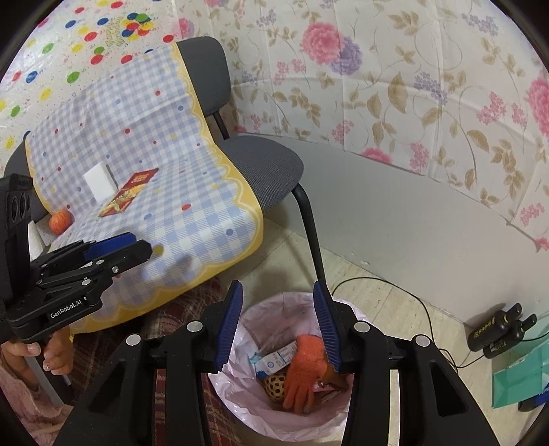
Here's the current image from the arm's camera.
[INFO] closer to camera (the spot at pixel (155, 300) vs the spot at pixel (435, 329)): The spot at pixel (155, 300)
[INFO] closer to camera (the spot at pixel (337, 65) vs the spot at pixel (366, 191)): The spot at pixel (337, 65)
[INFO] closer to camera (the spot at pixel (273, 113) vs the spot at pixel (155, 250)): The spot at pixel (155, 250)
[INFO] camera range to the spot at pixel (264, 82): 0.489 m
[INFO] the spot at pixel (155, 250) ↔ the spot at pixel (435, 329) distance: 0.759 m
